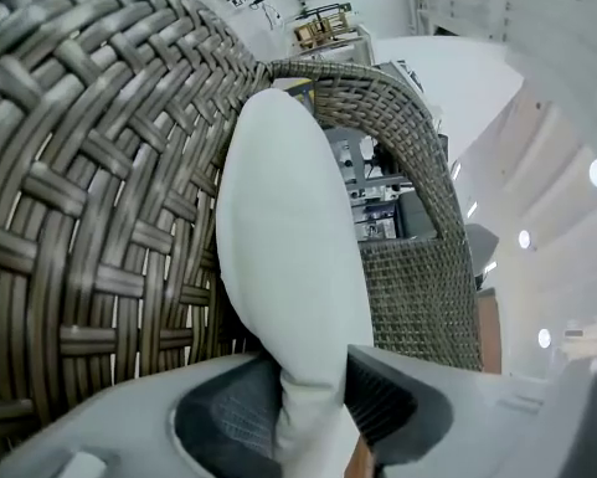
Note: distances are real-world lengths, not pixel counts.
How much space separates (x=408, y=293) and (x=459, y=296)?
0.120m

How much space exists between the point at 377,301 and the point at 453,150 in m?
5.408

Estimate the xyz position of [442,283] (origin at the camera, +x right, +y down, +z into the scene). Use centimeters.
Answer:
(27.7, 8.2, 29.5)

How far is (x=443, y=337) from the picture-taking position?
0.260m

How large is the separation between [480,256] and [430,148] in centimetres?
79.9

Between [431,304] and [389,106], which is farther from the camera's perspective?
[431,304]

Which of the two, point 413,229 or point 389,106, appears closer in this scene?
point 389,106

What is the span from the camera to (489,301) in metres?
0.293

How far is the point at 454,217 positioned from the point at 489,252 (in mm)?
697

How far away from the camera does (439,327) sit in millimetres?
269

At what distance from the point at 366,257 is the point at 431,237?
138mm

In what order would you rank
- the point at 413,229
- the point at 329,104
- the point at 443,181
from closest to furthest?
the point at 329,104 → the point at 443,181 → the point at 413,229

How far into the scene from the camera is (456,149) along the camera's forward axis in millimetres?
3506

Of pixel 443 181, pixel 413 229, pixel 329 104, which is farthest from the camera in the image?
pixel 413 229

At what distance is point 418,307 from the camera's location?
29.0cm

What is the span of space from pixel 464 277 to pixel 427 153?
0.258 m

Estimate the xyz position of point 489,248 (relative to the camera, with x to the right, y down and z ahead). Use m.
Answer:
(0.916, 0.027, 0.647)

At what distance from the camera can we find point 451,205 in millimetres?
295

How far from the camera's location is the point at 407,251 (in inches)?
12.40

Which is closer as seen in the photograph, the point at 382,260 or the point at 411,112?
the point at 411,112

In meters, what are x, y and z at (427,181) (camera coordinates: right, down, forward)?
(0.224, -0.106, 0.283)

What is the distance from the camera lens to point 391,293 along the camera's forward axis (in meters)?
0.306

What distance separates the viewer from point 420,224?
3.976 feet
